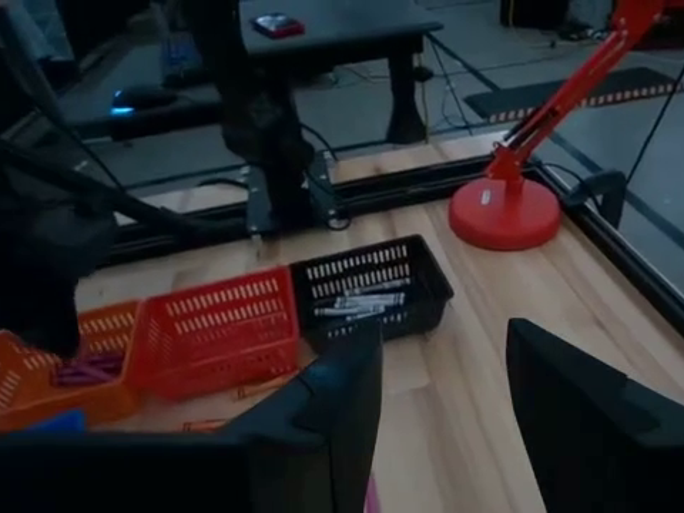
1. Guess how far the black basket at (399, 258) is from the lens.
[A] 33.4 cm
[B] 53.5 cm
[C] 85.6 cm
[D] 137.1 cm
B
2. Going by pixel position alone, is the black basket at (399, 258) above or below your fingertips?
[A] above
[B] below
A
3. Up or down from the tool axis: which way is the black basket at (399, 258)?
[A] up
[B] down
B
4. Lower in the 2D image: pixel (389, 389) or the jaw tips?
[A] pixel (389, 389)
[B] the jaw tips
A
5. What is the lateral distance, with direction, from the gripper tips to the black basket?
1.4 cm left
